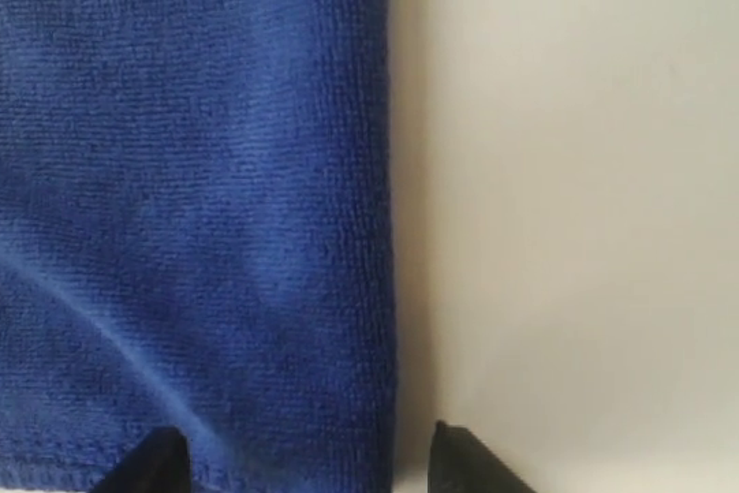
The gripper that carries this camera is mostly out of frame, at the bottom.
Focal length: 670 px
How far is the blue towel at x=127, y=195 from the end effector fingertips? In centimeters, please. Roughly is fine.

6cm.

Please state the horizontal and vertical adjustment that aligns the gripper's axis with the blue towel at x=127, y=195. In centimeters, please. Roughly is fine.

3cm to the left and 4cm up.

